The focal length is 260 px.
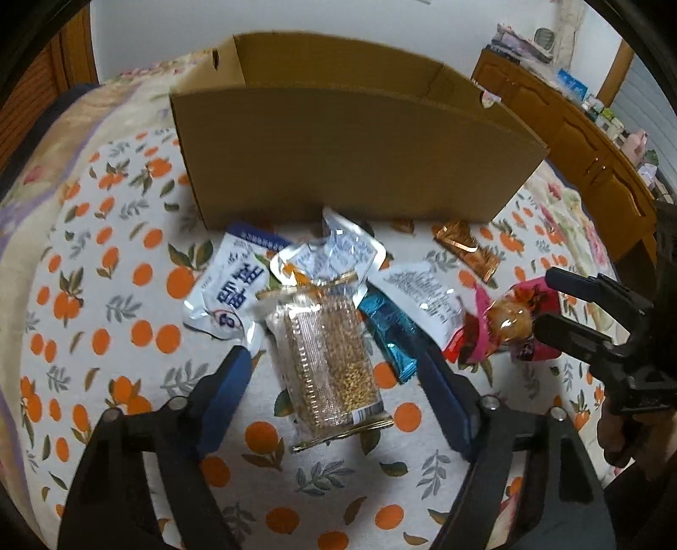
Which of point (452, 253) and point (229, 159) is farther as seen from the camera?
point (452, 253)

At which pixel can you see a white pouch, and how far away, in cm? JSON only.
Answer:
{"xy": [233, 288], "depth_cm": 15.8}

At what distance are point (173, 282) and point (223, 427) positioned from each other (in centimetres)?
13.4

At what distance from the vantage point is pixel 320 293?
156mm

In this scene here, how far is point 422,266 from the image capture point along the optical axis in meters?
0.21

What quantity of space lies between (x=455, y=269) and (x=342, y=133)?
0.16 m

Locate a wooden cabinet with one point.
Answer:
(584,148)

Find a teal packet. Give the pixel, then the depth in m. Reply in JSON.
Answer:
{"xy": [389, 334], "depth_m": 0.172}

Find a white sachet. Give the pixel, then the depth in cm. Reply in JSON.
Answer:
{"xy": [423, 292], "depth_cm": 17.8}

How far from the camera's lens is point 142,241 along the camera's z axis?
0.18 m

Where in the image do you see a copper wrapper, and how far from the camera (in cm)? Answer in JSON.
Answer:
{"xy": [466, 250], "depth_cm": 22.7}

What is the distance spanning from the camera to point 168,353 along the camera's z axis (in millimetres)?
146

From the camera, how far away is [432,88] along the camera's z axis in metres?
0.30

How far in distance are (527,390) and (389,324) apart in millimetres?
159

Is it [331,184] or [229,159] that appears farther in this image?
[331,184]

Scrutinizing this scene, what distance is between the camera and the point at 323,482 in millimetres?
126

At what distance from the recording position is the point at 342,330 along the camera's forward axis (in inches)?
5.68

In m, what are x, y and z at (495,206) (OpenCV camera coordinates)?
(0.174, -0.082, 0.239)

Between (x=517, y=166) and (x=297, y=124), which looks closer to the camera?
(x=297, y=124)

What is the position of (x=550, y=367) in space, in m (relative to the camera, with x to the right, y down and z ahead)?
(0.225, 0.091, 0.193)

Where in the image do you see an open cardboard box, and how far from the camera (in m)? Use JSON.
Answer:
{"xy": [339, 157], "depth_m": 0.157}

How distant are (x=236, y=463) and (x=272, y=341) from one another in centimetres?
8.7

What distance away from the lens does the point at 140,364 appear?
5.40 inches
